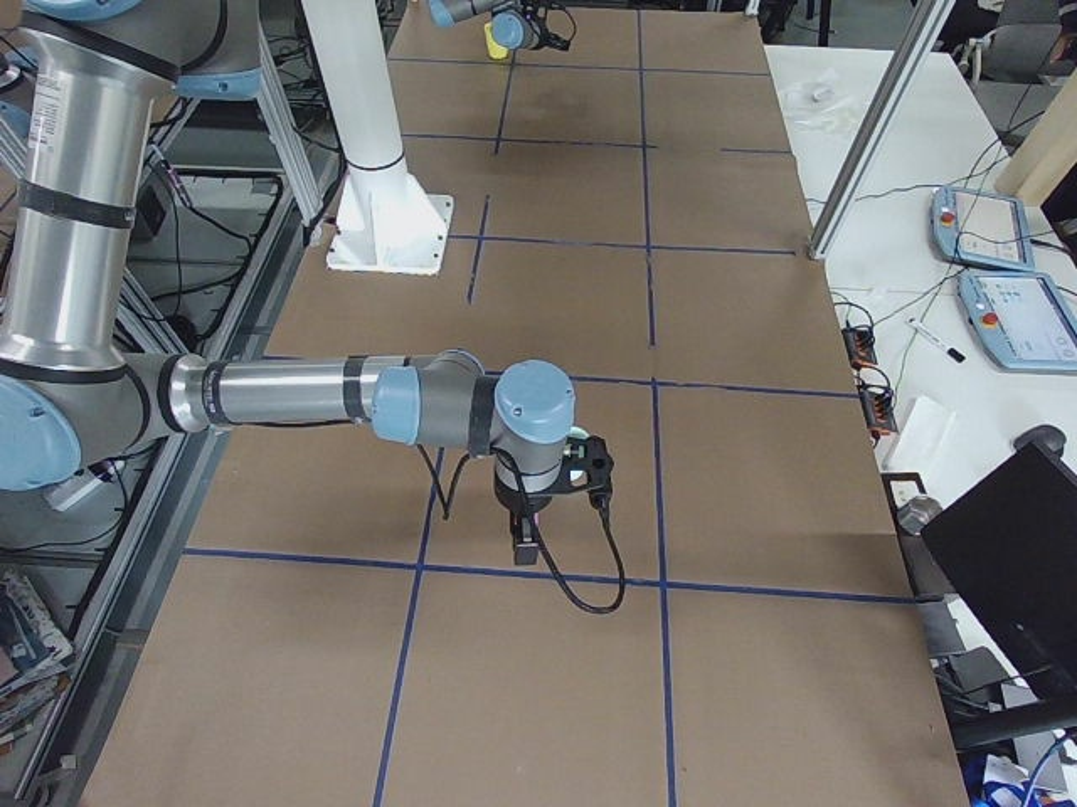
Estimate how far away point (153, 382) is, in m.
0.704
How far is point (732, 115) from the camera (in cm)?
179.2
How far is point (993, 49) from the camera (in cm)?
260.5
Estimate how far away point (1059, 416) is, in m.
1.312
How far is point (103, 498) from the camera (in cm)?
187.0
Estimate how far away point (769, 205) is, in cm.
155.8
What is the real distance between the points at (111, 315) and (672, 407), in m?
0.905
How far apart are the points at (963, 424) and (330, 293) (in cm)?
138.5
